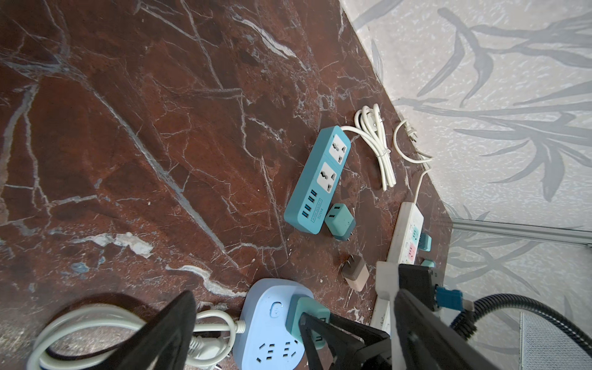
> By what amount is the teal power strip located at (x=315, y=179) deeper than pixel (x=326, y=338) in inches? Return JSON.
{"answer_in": 3.8}
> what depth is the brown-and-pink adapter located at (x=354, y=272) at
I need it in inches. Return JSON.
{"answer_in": 14.3}
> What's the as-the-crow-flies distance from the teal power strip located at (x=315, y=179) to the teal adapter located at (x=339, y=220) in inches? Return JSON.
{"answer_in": 3.4}
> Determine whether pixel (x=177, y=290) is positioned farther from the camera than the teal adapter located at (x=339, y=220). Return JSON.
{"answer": false}
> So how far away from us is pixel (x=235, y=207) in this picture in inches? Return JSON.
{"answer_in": 10.0}
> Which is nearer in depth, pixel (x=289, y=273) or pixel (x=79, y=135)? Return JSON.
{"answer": "pixel (x=79, y=135)"}
